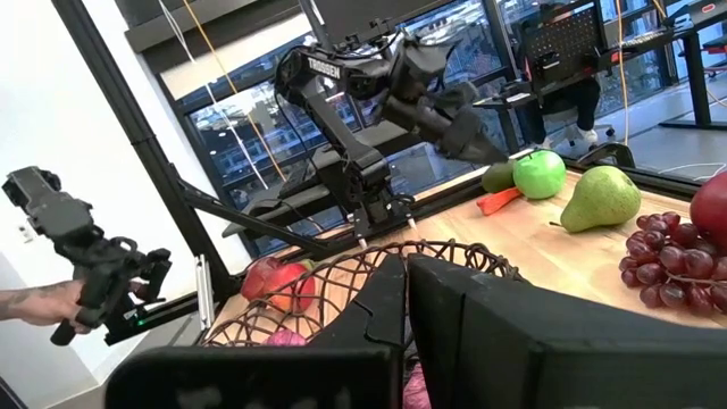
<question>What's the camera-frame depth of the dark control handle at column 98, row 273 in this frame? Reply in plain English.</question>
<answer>Close to 0.55 meters.</answer>
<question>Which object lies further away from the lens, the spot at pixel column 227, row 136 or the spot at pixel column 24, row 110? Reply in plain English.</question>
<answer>The spot at pixel column 227, row 136, by depth.</answer>
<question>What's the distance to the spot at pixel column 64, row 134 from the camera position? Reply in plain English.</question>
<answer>That's 2.69 meters.</answer>
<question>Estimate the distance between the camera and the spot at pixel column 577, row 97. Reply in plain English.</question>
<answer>Somewhere near 2.83 meters.</answer>
